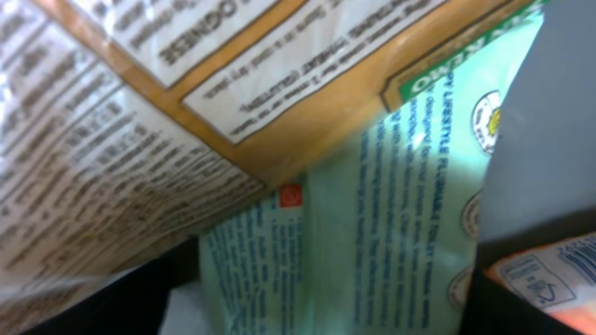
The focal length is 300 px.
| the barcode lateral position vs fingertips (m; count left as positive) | -0.078 |
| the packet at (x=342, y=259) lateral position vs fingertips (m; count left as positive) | -0.010 |
